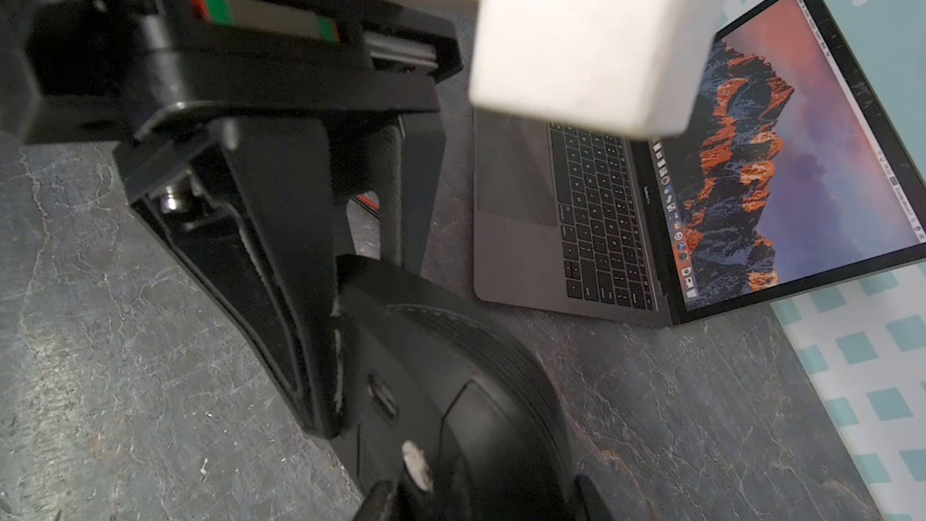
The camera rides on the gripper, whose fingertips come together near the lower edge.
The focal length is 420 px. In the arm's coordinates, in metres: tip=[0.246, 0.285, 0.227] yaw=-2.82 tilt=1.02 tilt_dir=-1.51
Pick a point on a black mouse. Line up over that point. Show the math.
Black mouse: pixel (494, 406)
Spot straight below the gripper: (481, 515)
Gap right in the image ≈ -0.008 m (as if seen from straight overhead; perspective puts the point's pixel right of the landing spot)
Gap up in the image ≈ 0.017 m
Image right, in the arm's axes = (cos(yaw), sin(yaw)) = (cos(-2.82), sin(-2.82)) = (-0.949, -0.316)
Image up, in the arm's axes = (-sin(yaw), cos(yaw)) = (0.316, -0.949)
Move = gap right · image right + gap up · image up = -0.008 · (-0.949, -0.316) + 0.017 · (0.316, -0.949) = (0.013, -0.014) m
New position = tip + move = (0.246, 0.285) + (0.013, -0.014) = (0.259, 0.271) m
Distance to move = √(0.013² + (-0.014)²) = 0.019 m
Lined up before moving (within 0.02 m)? 0.019 < 0.02, so yes
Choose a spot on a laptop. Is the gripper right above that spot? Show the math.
Laptop: pixel (539, 204)
Spot straight below the gripper: (481, 515)
Gap right in the image ≈ 0.148 m
Gap up in the image ≈ 0.273 m
Image right, in the arm's axes = (cos(yaw), sin(yaw)) = (cos(-2.82), sin(-2.82)) = (-0.949, -0.316)
Image up, in the arm's axes = (-sin(yaw), cos(yaw)) = (0.316, -0.949)
Move = gap right · image right + gap up · image up = 0.148 · (-0.949, -0.316) + 0.273 · (0.316, -0.949) = (-0.054, -0.306) m
New position = tip + move = (0.246, 0.285) + (-0.054, -0.306) = (0.192, -0.021) m
Distance to move = √((-0.054)² + (-0.306)²) = 0.311 m
Lined up (within 0.02 m)? 0.311 ≥ 0.02, so no
